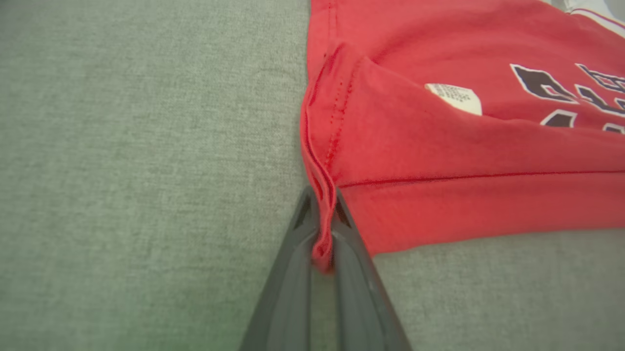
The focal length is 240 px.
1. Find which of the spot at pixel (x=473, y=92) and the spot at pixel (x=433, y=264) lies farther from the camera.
The spot at pixel (x=473, y=92).
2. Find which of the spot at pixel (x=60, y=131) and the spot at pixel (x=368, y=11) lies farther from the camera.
The spot at pixel (x=368, y=11).
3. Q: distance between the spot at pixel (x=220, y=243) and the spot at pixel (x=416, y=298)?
74 millimeters.
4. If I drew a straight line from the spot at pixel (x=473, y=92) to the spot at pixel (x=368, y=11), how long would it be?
81 millimeters.
